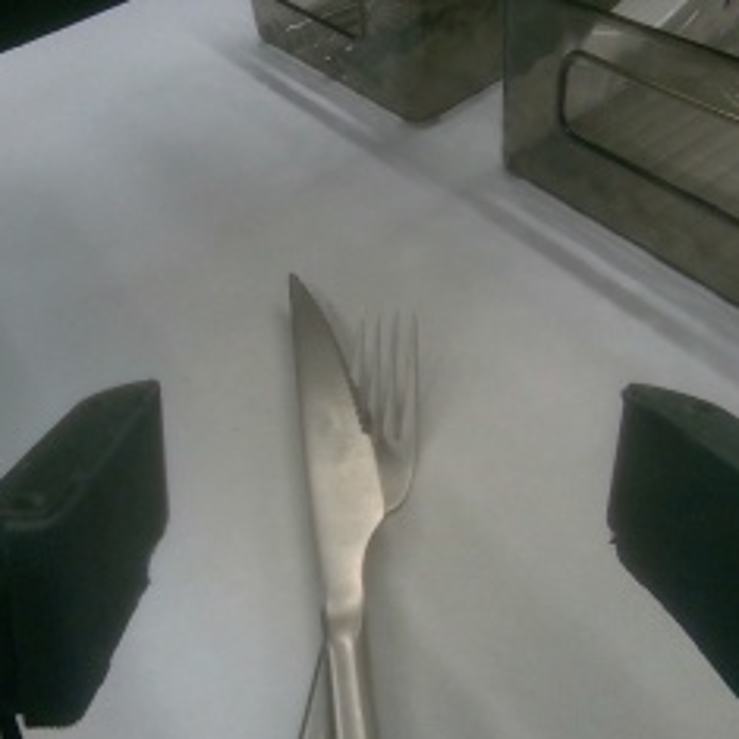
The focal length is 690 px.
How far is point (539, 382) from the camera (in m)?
0.22
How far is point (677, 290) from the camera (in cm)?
23.1
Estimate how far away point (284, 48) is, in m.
0.38
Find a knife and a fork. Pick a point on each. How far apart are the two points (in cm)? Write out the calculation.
Knife: pixel (338, 444), depth ≈ 19.6 cm
Fork: pixel (385, 356), depth ≈ 23.4 cm
Difference across the image ≈ 3.1 cm
Depth difference = 23.4 - 19.6 = 3.8 cm
Distance = sqrt(difference across the image^2 + depth difference^2) = sqrt(3.1^2 + 3.8^2) = 4.9 cm
